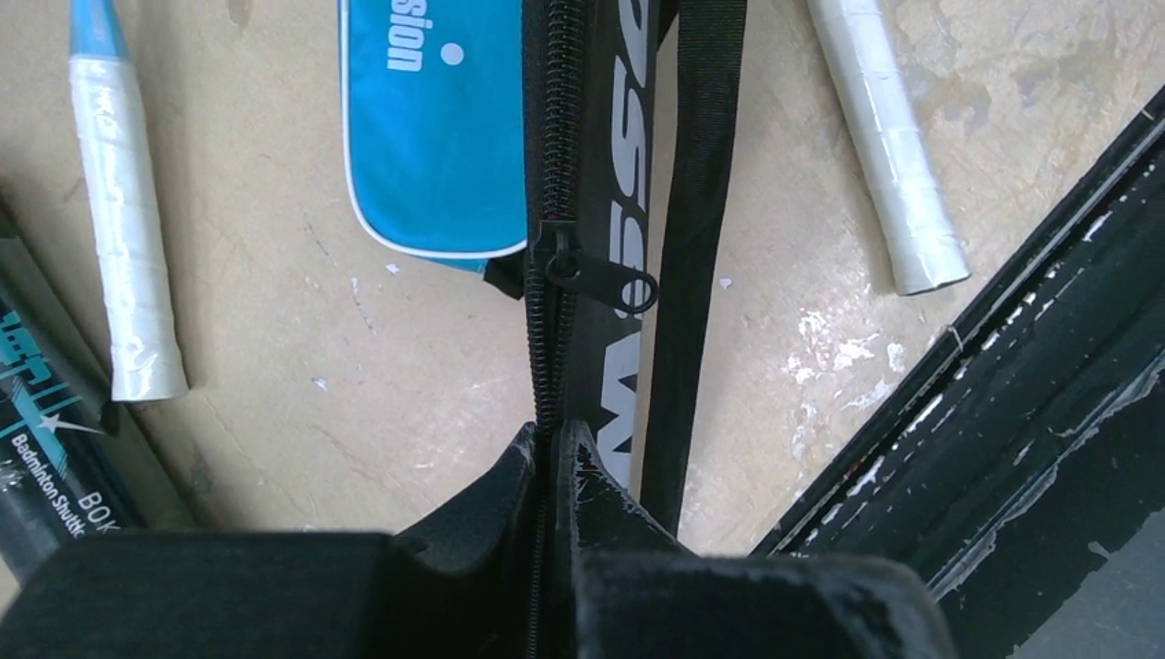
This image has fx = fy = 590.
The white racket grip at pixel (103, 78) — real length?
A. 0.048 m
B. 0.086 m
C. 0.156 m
C.
